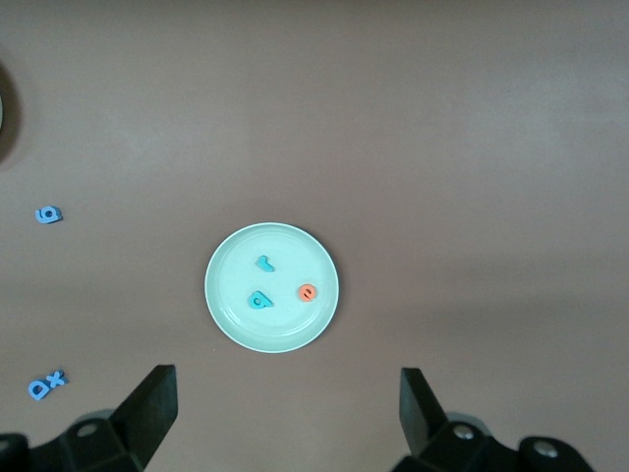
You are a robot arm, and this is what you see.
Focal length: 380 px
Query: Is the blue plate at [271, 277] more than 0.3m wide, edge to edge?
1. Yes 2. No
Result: 2
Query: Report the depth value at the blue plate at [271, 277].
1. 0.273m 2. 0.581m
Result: 2
